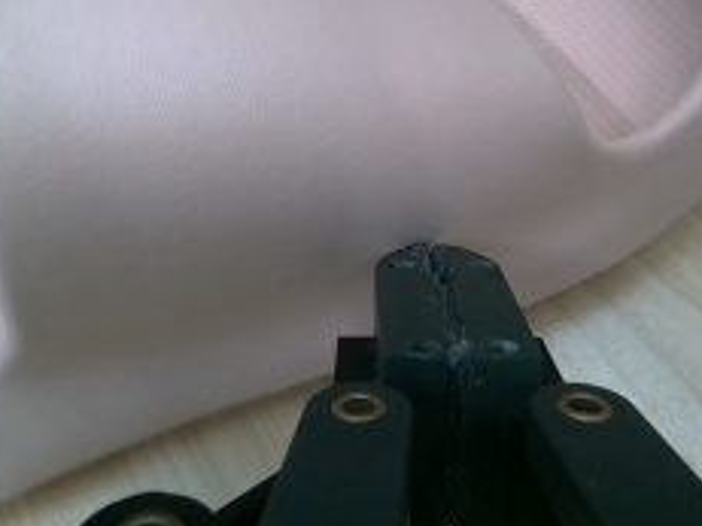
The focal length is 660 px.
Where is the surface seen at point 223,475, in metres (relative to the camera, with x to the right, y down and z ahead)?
(-0.025, 0.042, 0.132)

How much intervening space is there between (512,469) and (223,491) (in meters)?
0.07

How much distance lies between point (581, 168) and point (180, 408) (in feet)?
0.28

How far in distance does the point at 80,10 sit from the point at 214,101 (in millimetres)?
25

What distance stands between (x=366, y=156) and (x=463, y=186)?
0.02m

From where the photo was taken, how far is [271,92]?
11.0 cm

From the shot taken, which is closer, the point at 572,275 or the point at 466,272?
the point at 466,272

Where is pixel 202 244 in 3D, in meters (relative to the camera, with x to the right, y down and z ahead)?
(-0.021, -0.003, 0.095)

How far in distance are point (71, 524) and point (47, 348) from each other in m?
0.06

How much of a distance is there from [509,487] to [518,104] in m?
0.05

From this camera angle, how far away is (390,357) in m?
0.08

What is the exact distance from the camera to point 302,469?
6.3 centimetres

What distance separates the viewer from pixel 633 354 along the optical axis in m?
0.13

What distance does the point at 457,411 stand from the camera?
0.08m

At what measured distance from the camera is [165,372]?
0.367ft

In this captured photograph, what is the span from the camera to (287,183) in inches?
4.16

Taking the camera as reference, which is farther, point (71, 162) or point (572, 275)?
point (572, 275)

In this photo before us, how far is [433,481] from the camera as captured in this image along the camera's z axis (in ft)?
0.27

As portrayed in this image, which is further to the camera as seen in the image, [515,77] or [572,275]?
[572,275]

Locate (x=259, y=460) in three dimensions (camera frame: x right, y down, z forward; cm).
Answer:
(-1.7, 3.8, 12.8)

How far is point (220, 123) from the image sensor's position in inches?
4.21
